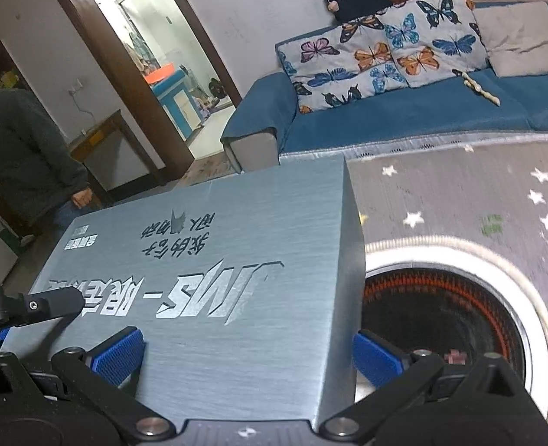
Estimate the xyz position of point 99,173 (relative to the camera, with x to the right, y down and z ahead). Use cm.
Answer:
(-157.2, -48.6, 263.0)

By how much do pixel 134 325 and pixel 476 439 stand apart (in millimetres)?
148

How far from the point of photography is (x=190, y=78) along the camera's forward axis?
11.808 feet

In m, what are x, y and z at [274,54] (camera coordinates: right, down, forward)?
(0.023, -1.042, 1.811)

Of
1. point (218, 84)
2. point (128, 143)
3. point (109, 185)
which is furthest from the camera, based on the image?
point (218, 84)

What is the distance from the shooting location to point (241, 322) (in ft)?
0.408

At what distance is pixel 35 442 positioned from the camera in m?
0.036

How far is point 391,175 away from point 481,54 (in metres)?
1.521

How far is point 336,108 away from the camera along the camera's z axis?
1502 millimetres

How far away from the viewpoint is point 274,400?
0.319ft

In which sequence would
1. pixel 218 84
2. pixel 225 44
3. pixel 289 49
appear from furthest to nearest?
pixel 218 84
pixel 225 44
pixel 289 49

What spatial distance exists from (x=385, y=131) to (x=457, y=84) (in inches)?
22.45

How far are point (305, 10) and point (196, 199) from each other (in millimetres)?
1884

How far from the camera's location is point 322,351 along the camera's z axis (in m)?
0.106

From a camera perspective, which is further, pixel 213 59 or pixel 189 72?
pixel 189 72

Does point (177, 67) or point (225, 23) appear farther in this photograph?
point (177, 67)

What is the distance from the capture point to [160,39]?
11.784ft

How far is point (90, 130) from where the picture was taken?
207.5cm

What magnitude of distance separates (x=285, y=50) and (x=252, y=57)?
0.312 metres

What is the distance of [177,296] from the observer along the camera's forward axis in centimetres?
14.6

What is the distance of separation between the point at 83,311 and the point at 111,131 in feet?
7.671

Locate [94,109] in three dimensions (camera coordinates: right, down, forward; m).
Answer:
(-1.416, -0.953, 2.206)

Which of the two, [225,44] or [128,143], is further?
[128,143]
